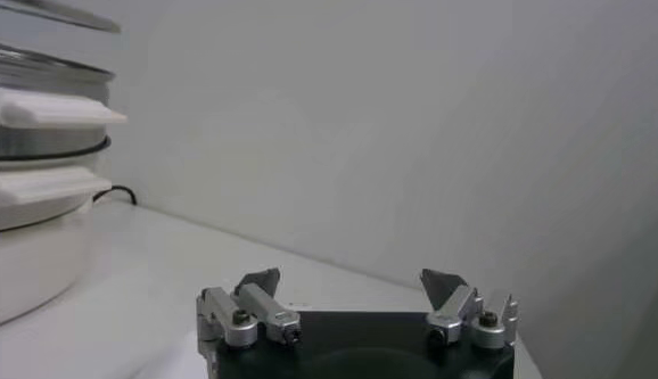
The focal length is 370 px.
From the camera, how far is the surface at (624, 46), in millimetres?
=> 449 mm
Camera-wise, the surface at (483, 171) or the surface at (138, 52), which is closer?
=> the surface at (483, 171)
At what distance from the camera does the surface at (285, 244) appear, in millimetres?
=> 604 mm
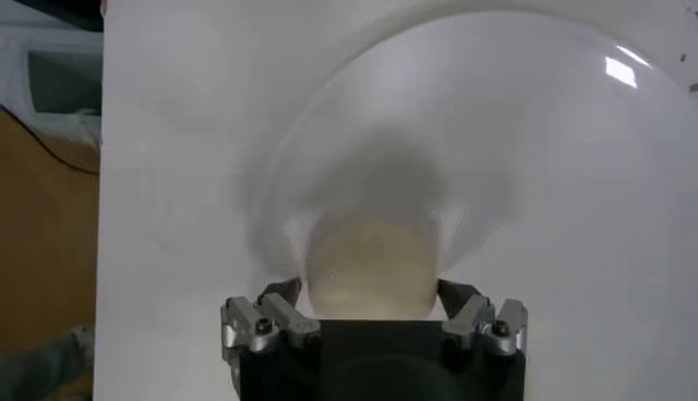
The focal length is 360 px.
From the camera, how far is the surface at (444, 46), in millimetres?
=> 224 mm
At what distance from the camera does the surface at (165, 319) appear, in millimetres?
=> 242 mm
